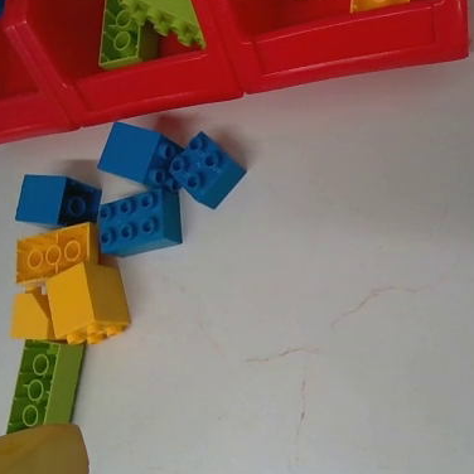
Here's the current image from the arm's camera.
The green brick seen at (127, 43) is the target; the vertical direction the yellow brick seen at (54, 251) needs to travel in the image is up.
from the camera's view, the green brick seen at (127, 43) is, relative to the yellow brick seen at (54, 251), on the right.
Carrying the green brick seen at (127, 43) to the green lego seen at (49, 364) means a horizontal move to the left in the frame.
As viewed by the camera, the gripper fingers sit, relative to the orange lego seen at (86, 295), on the right.
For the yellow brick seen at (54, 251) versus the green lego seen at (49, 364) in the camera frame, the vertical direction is up.
